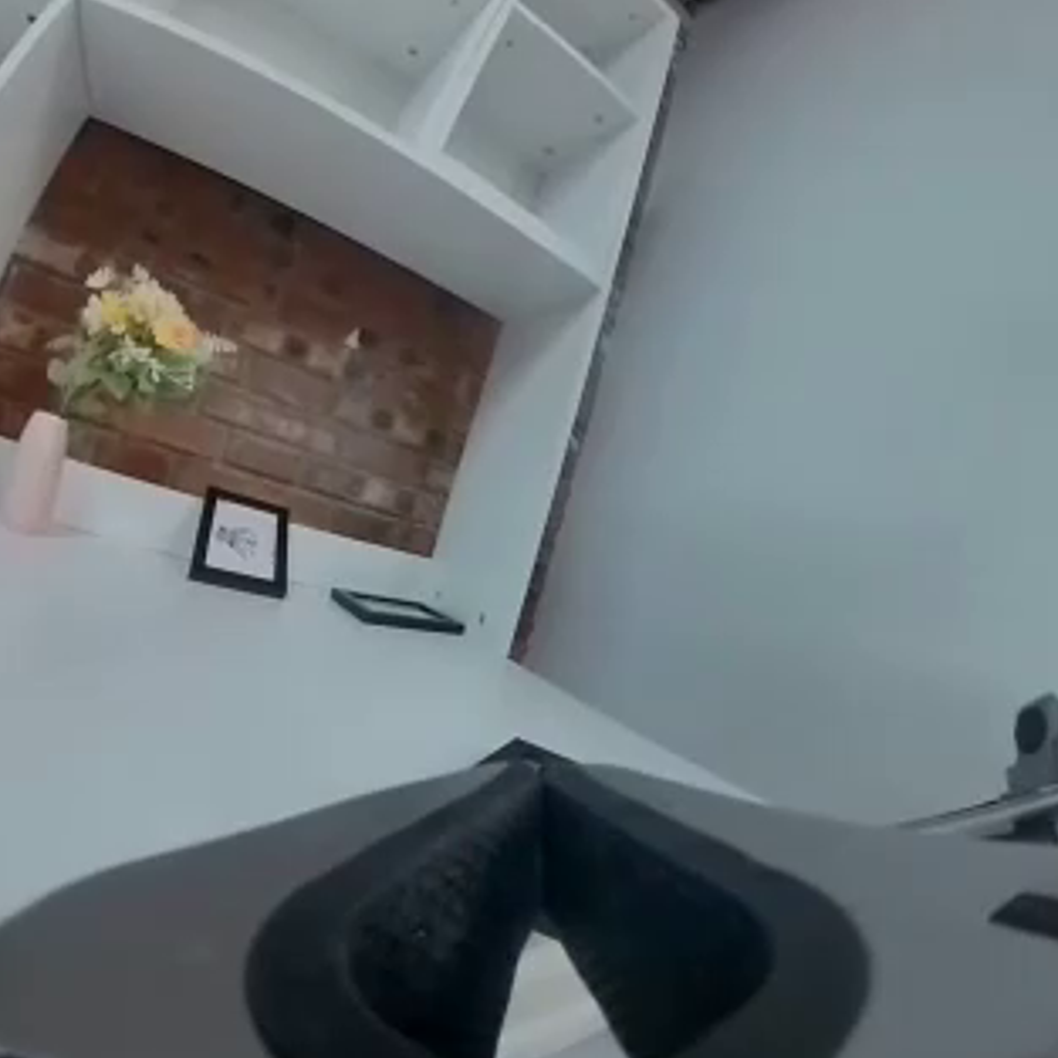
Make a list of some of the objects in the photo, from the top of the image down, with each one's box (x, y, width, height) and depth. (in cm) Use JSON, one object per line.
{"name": "yellow flower bouquet", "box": [47, 267, 190, 149], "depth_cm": 41.9}
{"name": "black picture frame", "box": [331, 588, 135, 47], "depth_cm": 60.0}

